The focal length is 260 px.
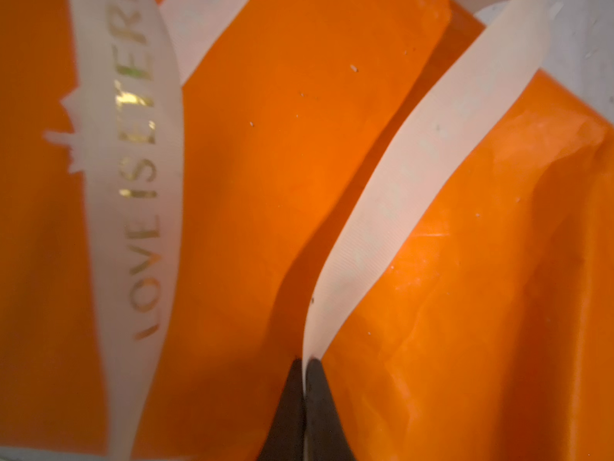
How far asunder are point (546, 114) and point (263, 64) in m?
0.10

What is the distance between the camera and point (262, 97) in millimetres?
90

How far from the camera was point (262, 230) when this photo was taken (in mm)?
96

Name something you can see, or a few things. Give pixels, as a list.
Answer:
- plain ribbon strand [406, 190]

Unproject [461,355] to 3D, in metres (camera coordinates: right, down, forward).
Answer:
(0.056, 0.042, 0.095)

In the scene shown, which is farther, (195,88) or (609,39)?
(609,39)

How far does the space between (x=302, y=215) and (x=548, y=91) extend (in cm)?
9.9

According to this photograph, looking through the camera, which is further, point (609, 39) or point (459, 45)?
point (609, 39)

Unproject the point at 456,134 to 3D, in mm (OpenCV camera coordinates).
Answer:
(53, -32, 92)

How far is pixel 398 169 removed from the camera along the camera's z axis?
0.300ft

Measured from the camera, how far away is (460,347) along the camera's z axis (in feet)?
0.31

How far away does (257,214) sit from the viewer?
9.5 centimetres

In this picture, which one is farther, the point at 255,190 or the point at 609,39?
the point at 609,39

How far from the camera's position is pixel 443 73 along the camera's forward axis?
9.3cm

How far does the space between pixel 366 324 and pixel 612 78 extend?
152 millimetres

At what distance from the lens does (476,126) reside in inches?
3.64

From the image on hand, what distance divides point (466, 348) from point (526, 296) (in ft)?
0.09

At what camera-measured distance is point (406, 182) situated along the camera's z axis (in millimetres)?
92
